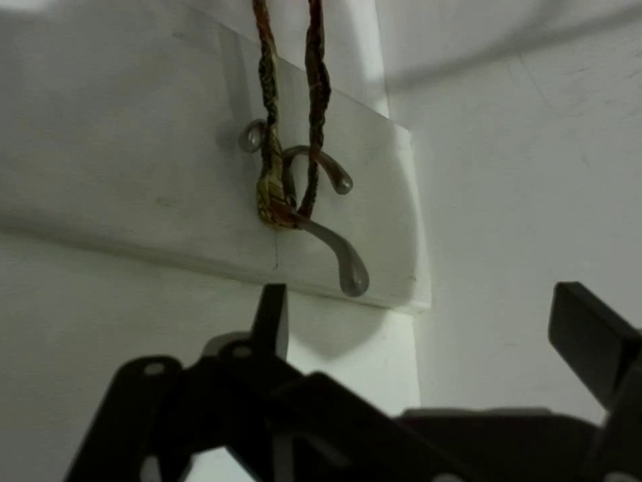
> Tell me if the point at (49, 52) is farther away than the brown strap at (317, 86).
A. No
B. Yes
A
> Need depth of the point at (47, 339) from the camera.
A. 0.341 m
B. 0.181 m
B
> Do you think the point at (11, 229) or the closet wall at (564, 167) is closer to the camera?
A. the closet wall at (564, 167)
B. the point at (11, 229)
B
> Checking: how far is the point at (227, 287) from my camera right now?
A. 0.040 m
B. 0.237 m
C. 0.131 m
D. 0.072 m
B
